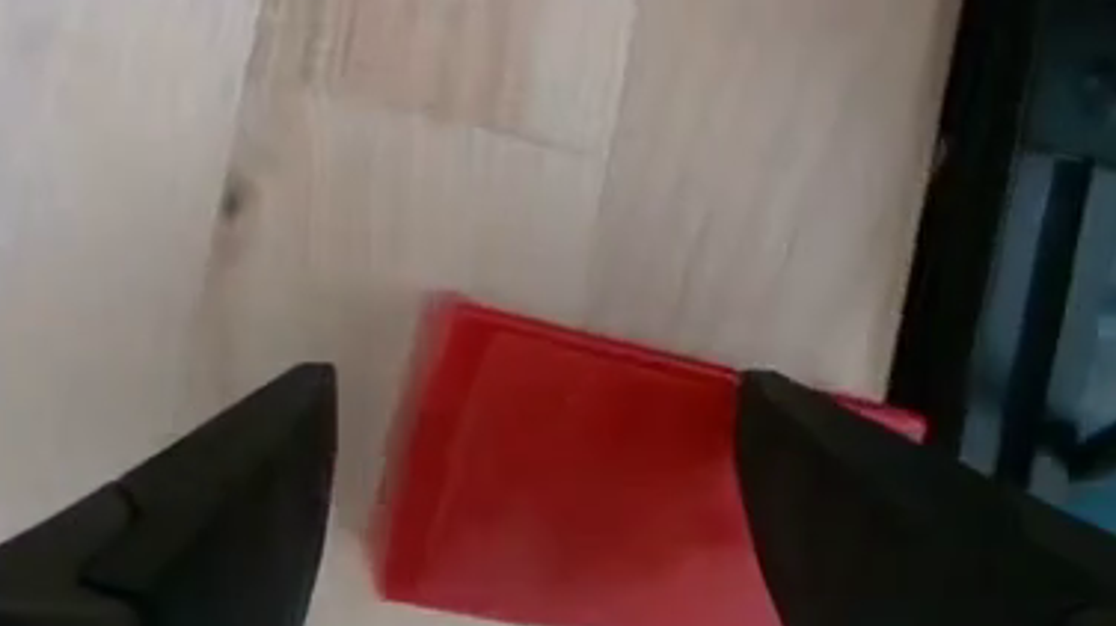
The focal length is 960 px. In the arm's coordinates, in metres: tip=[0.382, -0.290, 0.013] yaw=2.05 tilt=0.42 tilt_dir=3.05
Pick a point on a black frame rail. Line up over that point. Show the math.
Black frame rail: at (983, 143)
Where the gripper would land: (530, 408)
Error right in the picture ≈ 0.068 m
Error up in the picture ≈ 0.032 m
Picture right, in the arm's axes = (cos(yaw), sin(yaw)) = (cos(2.05), sin(2.05)) = (-0.461, 0.887)
Picture up, in the arm's axes = (-sin(yaw), cos(yaw)) = (-0.887, -0.461)
Move = error right * picture right + error up * picture up = 0.068 * (-0.461, 0.887) + 0.032 * (-0.887, -0.461) = (-0.060, 0.046) m
New position = tip + move = (0.382, -0.290) + (-0.060, 0.046) = (0.322, -0.244) m
Distance to move = sqrt((-0.060)^2 + 0.046^2) = 0.076 m
Lined up to begin with (within 0.02 m)? 0.076 >= 0.02, so no
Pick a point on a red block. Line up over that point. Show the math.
Red block: at (627, 496)
Where the gripper would land: (530, 408)
Error right in the picture ≈ 0.010 m
Error up in the picture ≈ -0.010 m
Picture right, in the arm's axes = (cos(yaw), sin(yaw)) = (cos(2.05), sin(2.05)) = (-0.461, 0.887)
Picture up, in the arm's axes = (-sin(yaw), cos(yaw)) = (-0.887, -0.461)
Move = error right * picture right + error up * picture up = 0.010 * (-0.461, 0.887) + (-0.010) * (-0.887, -0.461) = (0.004, 0.013) m
New position = tip + move = (0.382, -0.290) + (0.004, 0.013) = (0.386, -0.277) m
Distance to move = sqrt(0.004^2 + 0.013^2) = 0.014 m
Lined up to begin with (within 0.02 m)? 0.014 < 0.02, so yes
